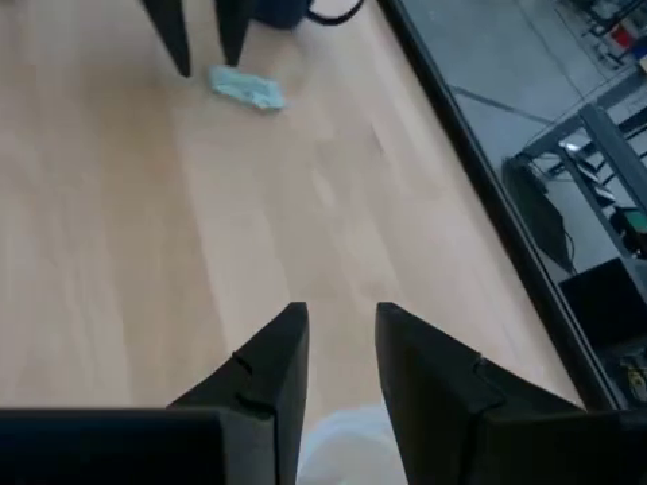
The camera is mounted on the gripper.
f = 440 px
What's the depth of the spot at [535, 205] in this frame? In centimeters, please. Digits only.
254.7
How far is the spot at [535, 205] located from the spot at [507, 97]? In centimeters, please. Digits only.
102.9
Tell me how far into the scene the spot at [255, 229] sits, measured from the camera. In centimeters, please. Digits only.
25.9
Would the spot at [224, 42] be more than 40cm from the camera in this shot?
No
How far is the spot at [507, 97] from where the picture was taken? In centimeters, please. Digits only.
316.6
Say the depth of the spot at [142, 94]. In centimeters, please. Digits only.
25.9
